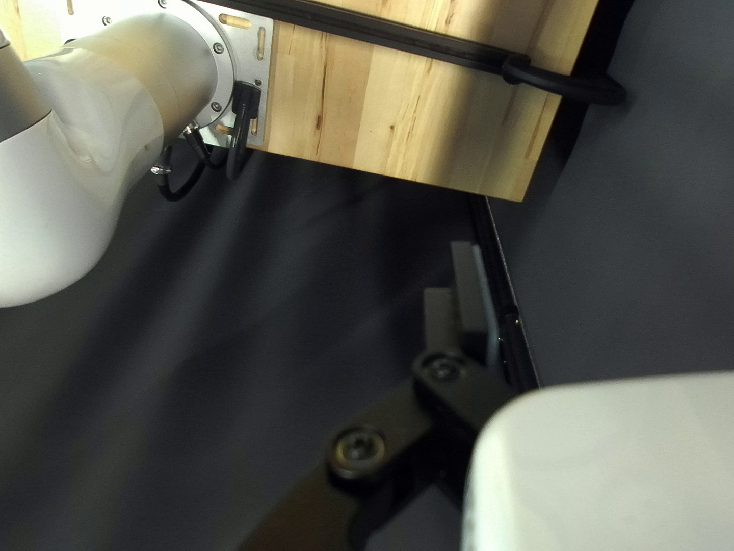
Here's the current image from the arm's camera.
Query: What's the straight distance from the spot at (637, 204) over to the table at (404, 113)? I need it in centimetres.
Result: 26.6 cm
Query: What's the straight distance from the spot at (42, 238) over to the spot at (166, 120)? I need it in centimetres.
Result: 14.7 cm
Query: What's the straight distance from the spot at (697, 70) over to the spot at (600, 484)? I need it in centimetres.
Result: 52.8 cm
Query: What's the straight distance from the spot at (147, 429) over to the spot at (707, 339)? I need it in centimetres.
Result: 60.8 cm
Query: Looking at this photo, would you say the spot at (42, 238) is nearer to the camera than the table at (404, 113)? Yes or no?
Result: Yes
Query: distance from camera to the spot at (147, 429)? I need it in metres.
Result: 0.665 m
